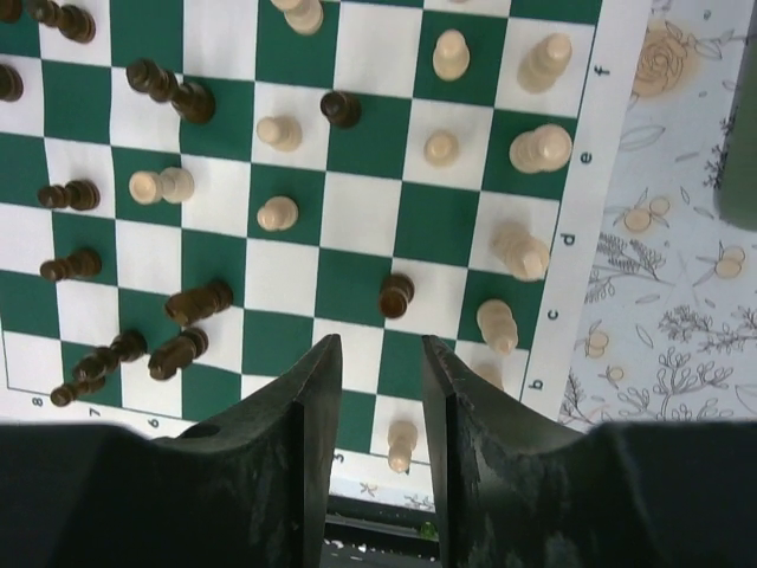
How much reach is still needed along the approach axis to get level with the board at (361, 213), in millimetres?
92 mm from the fingertips.
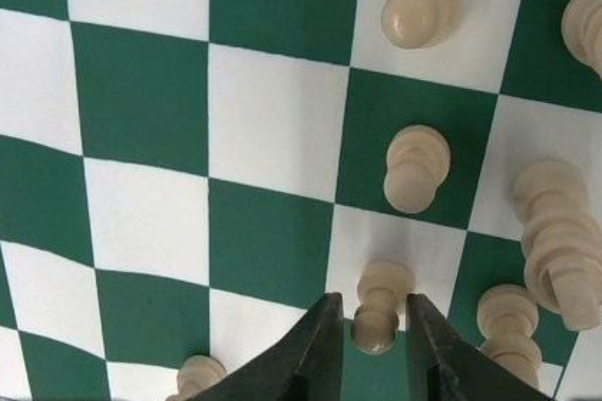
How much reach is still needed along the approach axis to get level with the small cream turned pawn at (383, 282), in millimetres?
9 mm from the fingertips.
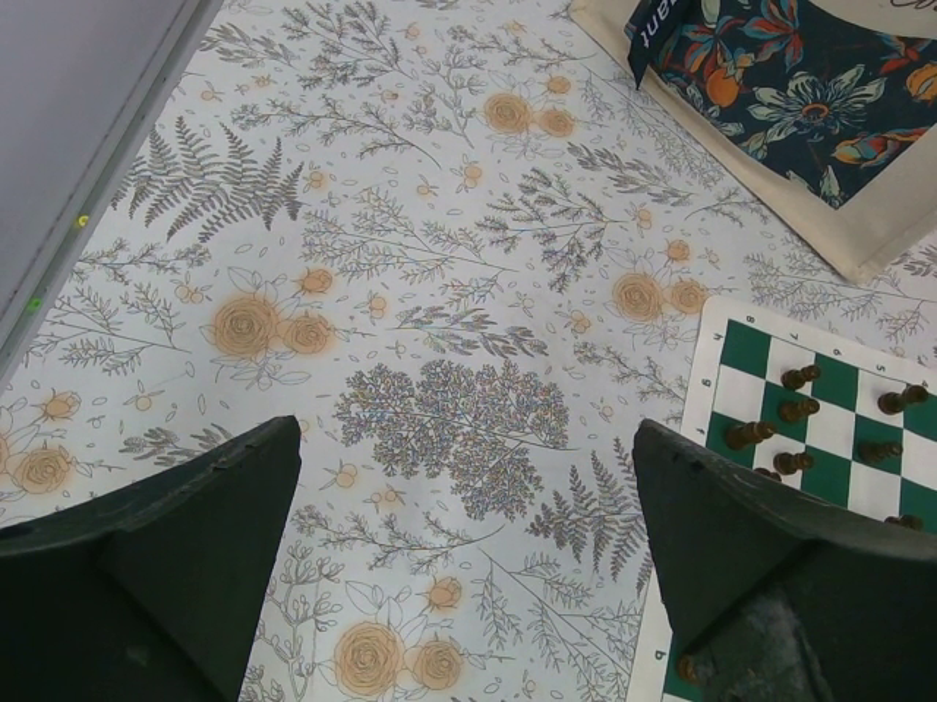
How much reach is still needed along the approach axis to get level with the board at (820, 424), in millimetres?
151 mm from the fingertips.
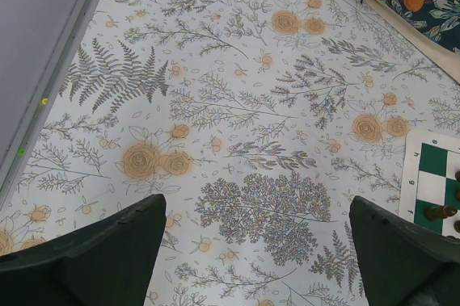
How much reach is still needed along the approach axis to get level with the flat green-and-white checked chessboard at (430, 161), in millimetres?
178 mm from the fingertips.
